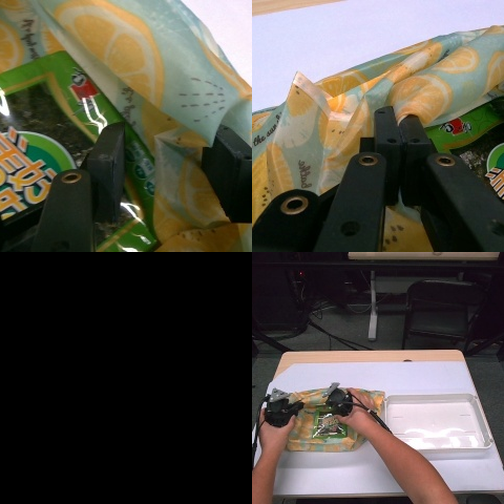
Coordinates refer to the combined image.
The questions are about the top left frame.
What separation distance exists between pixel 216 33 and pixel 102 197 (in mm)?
190

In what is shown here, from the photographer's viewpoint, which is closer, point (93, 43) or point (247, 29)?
point (93, 43)

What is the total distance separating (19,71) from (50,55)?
1.8 cm

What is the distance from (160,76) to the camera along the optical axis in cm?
6.9

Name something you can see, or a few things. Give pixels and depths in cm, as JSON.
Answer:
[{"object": "packet", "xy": [2, 158], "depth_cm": 10.5}]

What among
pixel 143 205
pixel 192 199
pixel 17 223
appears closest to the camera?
pixel 17 223

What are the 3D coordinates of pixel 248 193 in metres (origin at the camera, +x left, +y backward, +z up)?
(-0.035, -0.062, -0.019)

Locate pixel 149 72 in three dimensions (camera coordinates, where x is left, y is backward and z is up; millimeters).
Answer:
(-7, -70, 16)

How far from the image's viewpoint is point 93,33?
7.5cm

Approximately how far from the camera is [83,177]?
0.211ft

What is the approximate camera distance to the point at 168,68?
0.07m

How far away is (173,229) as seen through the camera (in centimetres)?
9.0

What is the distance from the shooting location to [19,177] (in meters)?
0.10

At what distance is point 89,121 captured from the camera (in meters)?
0.12

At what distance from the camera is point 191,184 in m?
0.08

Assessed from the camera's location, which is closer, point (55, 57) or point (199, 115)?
point (199, 115)

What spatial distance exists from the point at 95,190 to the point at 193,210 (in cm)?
3.9

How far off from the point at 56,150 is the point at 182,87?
7.0 centimetres
